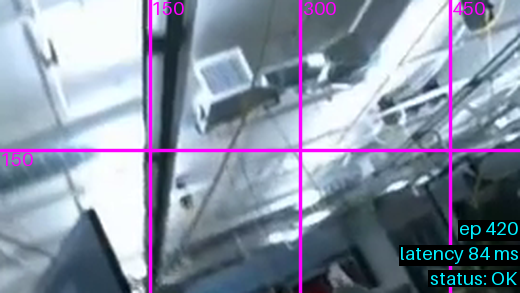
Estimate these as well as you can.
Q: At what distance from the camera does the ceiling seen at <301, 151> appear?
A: approximately 15.4 feet
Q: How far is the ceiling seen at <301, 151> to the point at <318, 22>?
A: approximately 4.3 feet
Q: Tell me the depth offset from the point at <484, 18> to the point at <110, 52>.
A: approximately -3.3 feet
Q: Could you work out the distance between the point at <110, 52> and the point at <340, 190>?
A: approximately 7.8 feet
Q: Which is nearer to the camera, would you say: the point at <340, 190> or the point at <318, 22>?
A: the point at <318, 22>
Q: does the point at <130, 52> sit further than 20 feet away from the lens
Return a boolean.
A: false
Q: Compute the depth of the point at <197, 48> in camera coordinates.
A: approximately 11.0 feet
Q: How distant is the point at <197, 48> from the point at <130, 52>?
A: approximately 1.4 feet
